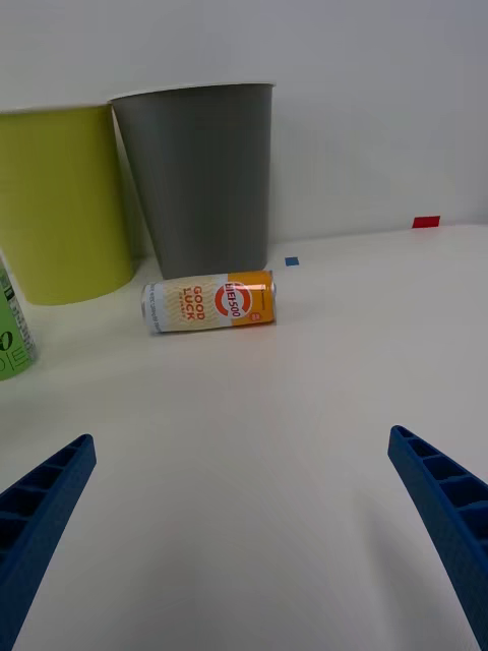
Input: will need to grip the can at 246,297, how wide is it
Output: 52 millimeters
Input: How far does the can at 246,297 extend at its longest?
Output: 130 millimeters
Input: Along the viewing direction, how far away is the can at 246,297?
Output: 388 millimeters
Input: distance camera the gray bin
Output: 457 millimeters
